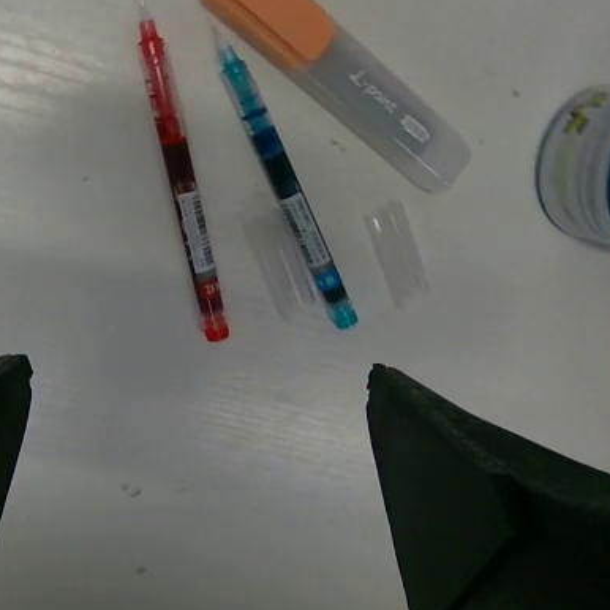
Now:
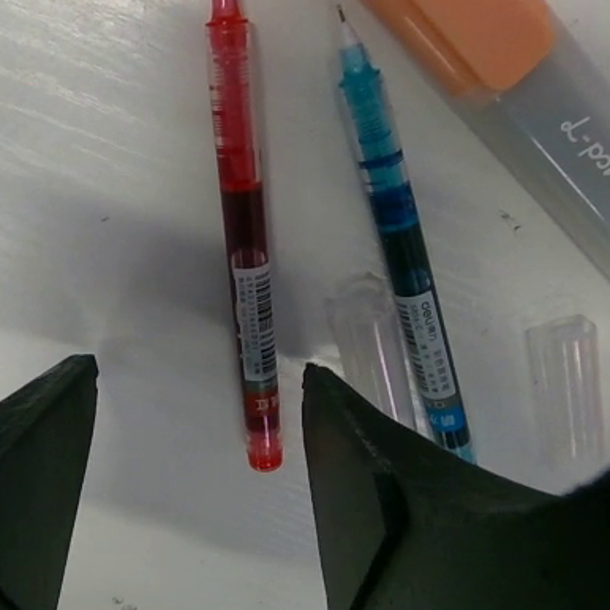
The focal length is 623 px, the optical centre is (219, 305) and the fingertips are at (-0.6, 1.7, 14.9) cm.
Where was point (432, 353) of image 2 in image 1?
[310, 233]
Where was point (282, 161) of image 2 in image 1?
[195, 128]
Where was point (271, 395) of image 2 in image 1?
[214, 281]
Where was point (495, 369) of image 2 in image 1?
[351, 243]
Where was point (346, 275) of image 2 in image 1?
[247, 194]
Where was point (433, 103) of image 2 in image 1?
[278, 77]
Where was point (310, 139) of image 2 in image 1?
[210, 109]
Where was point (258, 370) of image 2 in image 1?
[203, 264]
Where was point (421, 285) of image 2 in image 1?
[293, 189]
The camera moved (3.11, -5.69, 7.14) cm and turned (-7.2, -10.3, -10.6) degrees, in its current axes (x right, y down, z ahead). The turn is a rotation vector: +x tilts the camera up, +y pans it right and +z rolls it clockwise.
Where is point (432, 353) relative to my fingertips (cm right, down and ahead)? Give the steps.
In image 1: (310, 233)
Lens distortion: small
With the camera's turn undone = (310, 233) rotated by (7.2, 10.3, 10.6) degrees = (452, 177)
Parallax in y = 177 − 353 = -176 px
Pixels from centre = 177 − 305 = -128 px
Depth = (focal length × move down − pixels from centre × move ahead) / parallax = (623 × (-5.69) − (-128) × 7.14) / (-176) = (-3544.87 − (-913.92)) / (-176) = -2630.95 / (-176) = 14.9 cm
Right of the camera = (x − centre x) × depth / focal length = (432 − 219) × 14.9 / 623 = 5.1 cm
Down from the camera = (y − centre y) × depth / focal length = (353 − 305) × 14.9 / 623 = 1.1 cm
From the fingertips = (right, down, depth) − fingertips = (5.1, 1.1, 14.9) − (-0.6, 1.7, 14.9) = (5.7, -0.6, 0.0) cm
Between the fingers? no
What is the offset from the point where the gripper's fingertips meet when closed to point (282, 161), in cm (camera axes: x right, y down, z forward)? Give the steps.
In image 1: (195, 128)
Lens distortion: small
With the camera's turn undone = (195, 128) rotated by (7.2, 10.3, 10.6) degrees = (351, 46)
Parallax in y = 46 − 161 = -115 px
Pixels from centre = 46 − 305 = -259 px
Depth = (focal length × move down − pixels from centre × move ahead) / parallax = (623 × (-5.69) − (-259) × 7.14) / (-115) = (-3544.87 − (-1849.26)) / (-115) = -1695.61 / (-115) = 14.7 cm
Right of the camera = (x − centre x) × depth / focal length = (282 − 219) × 14.7 / 623 = 1.5 cm
Down from the camera = (y − centre y) × depth / focal length = (161 − 305) × 14.7 / 623 = -3.4 cm
From the fingertips = (right, down, depth) − fingertips = (1.5, -3.4, 14.7) − (-0.6, 1.7, 14.9) = (2.1, -5.1, -0.2) cm
Between the fingers? no
